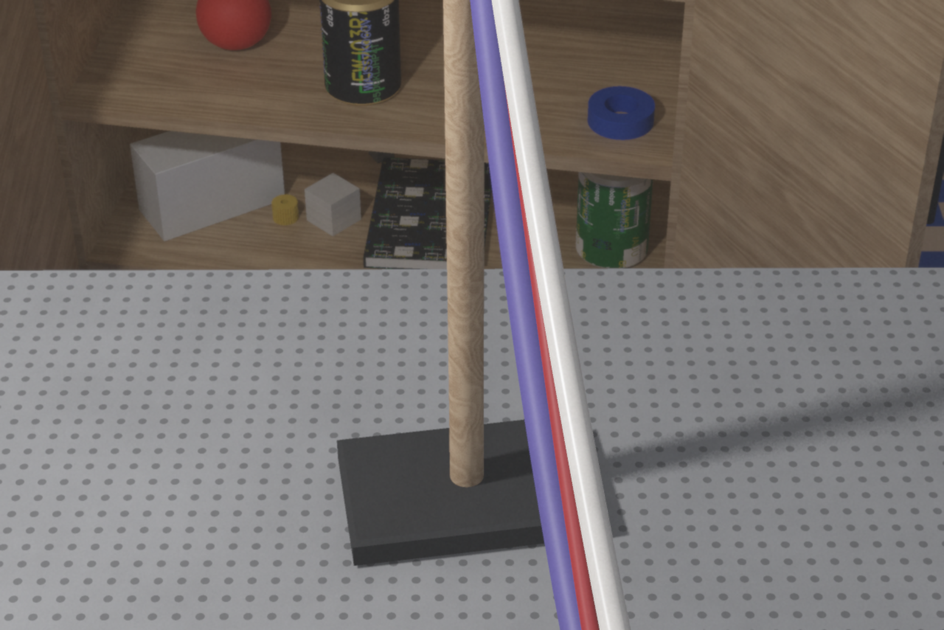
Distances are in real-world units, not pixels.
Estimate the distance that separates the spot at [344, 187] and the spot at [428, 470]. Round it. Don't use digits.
One hundred sixteen centimetres
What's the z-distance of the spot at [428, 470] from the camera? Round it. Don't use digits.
Eighty-two centimetres
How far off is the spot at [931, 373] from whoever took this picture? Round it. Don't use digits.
Eighty-nine centimetres
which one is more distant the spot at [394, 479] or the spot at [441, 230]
The spot at [441, 230]
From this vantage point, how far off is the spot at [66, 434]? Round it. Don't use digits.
Eighty-six centimetres
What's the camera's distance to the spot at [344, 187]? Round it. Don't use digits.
One hundred ninety-five centimetres
